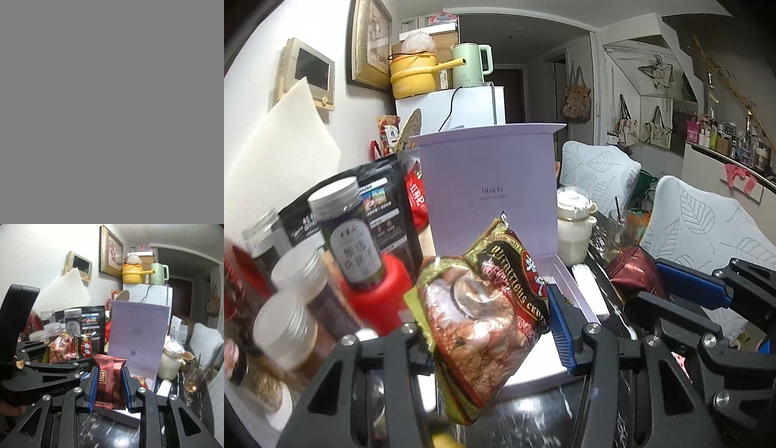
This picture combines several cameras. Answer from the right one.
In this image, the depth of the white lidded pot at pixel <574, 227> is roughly 38.6 cm.
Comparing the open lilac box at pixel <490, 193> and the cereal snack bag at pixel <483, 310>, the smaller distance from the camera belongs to the cereal snack bag.
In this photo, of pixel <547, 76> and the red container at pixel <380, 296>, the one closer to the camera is the red container at pixel <380, 296>.
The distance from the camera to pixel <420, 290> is 7.8 cm.
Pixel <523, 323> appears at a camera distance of 8.1 cm.
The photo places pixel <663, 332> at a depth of 6.4 cm.
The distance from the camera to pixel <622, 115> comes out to 161.2 cm.
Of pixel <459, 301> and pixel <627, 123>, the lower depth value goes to pixel <459, 301>.
